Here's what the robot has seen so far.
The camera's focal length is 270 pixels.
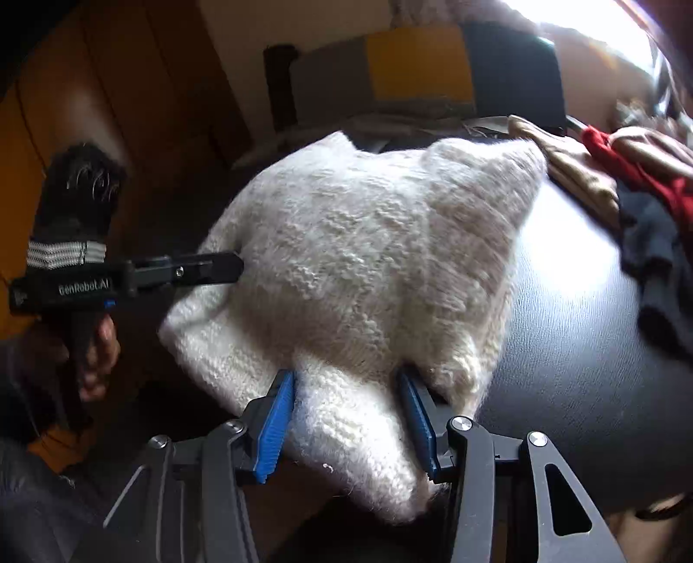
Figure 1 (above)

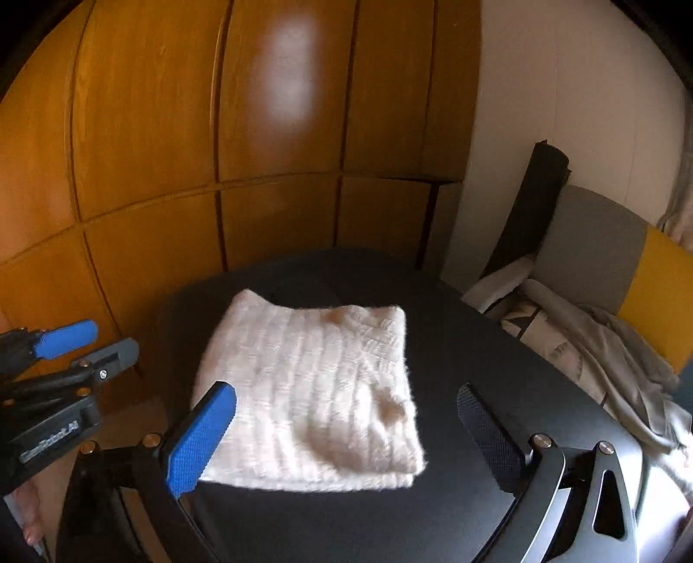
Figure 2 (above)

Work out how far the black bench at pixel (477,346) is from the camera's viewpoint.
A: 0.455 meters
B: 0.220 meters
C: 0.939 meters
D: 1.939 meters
A
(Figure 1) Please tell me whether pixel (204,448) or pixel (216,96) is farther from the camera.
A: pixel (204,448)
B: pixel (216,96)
B
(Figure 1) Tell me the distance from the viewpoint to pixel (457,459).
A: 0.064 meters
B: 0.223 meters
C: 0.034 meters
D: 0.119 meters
A
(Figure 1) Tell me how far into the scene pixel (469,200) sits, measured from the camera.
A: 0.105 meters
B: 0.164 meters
A
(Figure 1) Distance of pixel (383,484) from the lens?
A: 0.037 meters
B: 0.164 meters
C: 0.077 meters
C
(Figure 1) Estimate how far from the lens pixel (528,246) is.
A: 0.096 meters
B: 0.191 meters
B
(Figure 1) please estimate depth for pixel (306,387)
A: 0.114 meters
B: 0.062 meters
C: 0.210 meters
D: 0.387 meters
A
